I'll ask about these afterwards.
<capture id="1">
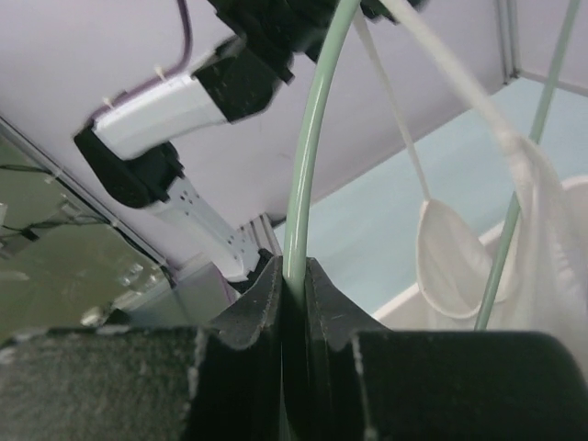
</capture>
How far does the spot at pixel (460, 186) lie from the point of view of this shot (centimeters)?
72.4
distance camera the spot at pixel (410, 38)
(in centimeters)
81.9
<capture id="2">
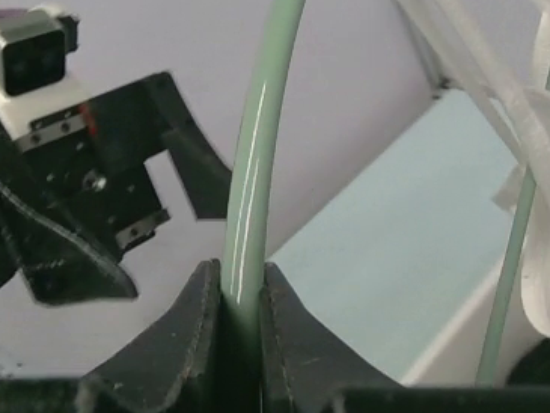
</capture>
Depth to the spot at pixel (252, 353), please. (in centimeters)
8.3
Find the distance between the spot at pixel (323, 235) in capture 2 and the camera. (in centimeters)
100.3
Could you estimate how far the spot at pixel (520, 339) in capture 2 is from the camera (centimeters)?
61.8
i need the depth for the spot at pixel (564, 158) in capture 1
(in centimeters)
65.0
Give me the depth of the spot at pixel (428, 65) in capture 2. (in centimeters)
116.7
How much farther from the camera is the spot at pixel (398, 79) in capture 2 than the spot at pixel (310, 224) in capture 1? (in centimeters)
27.6
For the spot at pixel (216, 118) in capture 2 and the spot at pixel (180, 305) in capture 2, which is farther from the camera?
spot at pixel (216, 118) in capture 2
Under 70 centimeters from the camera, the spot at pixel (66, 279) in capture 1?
no
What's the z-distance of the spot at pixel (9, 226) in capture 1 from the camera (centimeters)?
77.4
